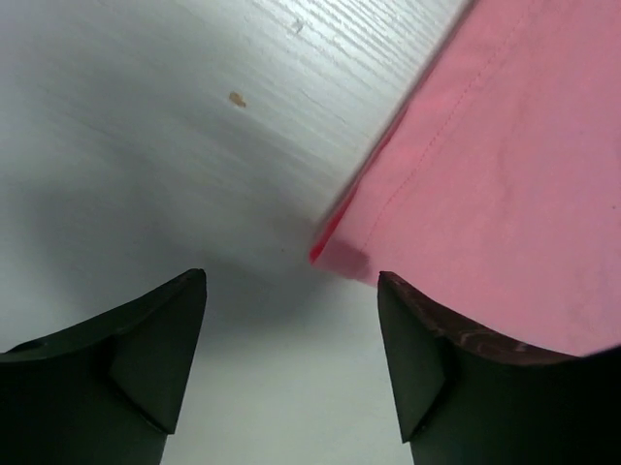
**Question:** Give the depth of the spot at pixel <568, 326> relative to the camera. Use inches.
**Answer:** 8.8 in

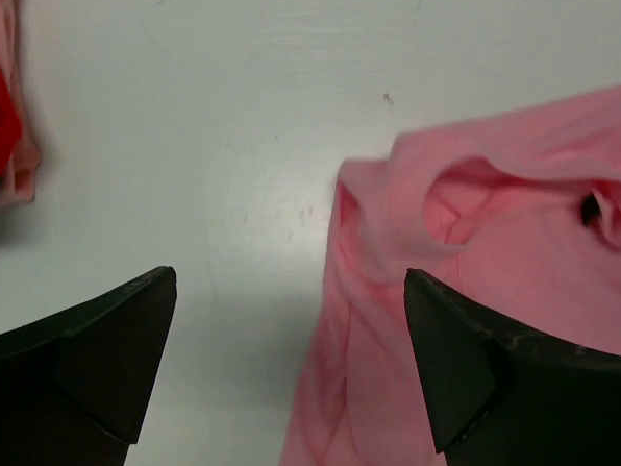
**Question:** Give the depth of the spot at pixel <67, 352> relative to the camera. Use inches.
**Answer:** 3.2 in

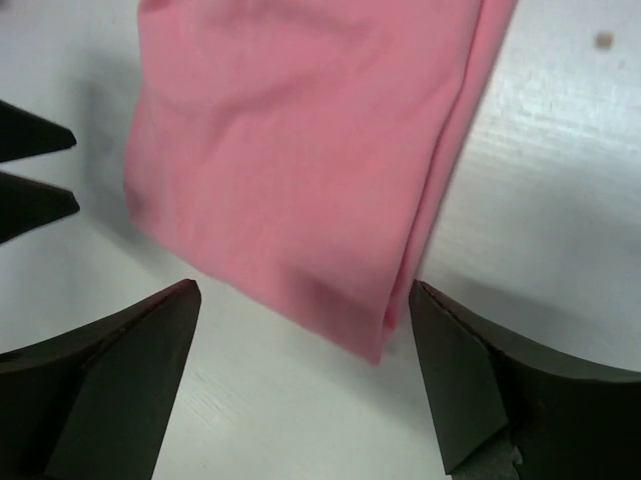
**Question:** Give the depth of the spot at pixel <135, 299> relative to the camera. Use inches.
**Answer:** 12.9 in

